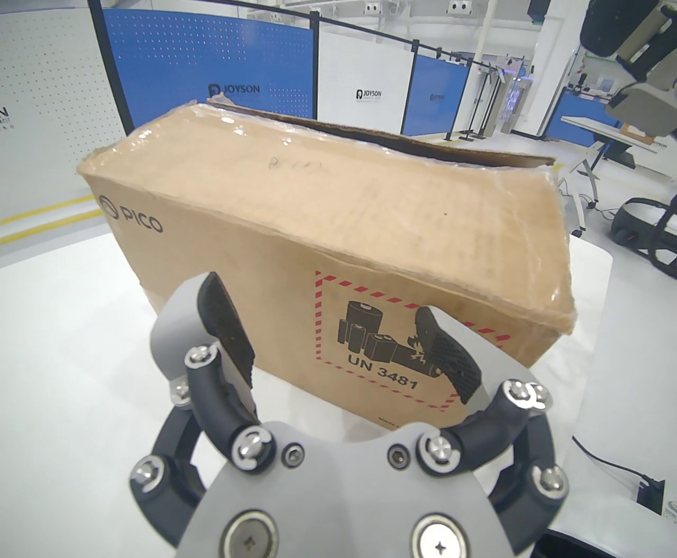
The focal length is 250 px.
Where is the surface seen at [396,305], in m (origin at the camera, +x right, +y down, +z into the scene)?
(0.025, 0.013, 0.123)

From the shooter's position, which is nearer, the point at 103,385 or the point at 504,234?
the point at 504,234

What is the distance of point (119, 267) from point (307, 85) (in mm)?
2463

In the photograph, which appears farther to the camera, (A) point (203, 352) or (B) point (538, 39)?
(B) point (538, 39)

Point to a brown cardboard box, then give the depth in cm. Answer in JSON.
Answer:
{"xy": [317, 210], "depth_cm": 13.7}

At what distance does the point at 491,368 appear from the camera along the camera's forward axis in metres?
0.080

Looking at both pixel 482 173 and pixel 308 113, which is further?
pixel 308 113

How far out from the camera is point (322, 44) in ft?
6.570

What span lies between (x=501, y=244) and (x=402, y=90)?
139.49 inches

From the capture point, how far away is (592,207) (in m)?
2.332

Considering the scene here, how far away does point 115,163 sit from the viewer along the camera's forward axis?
15.6 centimetres

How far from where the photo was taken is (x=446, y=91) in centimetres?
336.3

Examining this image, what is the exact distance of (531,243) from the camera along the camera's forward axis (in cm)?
12.5

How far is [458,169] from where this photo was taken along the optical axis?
159 mm

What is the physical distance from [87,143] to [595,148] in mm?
3349

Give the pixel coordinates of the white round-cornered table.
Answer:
[54,316]

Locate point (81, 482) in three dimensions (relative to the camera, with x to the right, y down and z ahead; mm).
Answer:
(-189, 146, 160)

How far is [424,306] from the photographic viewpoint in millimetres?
107

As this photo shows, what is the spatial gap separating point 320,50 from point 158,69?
4.154 feet
